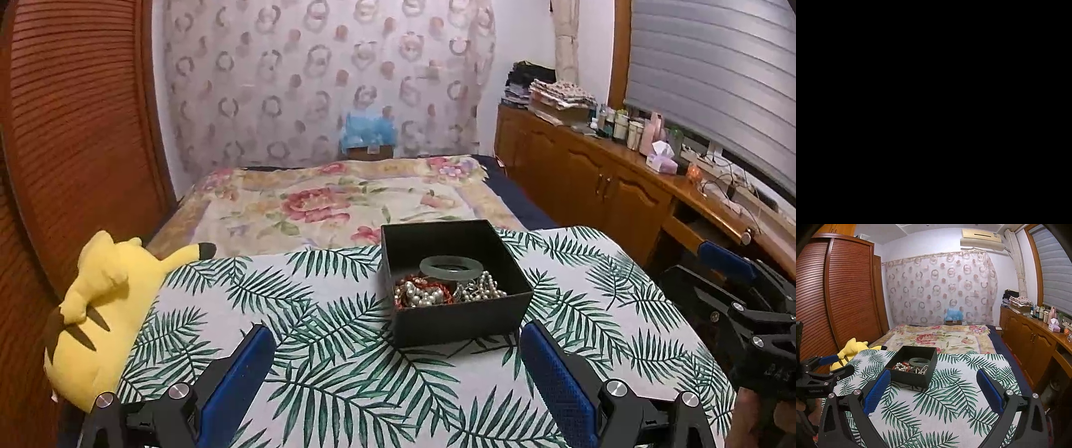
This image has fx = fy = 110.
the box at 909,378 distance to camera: 266 millimetres
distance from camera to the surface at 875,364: 378 millimetres
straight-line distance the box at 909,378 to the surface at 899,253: 2543 millimetres
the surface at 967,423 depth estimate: 167 millimetres
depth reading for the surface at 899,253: 1656 millimetres
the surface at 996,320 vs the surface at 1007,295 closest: The surface at 1007,295
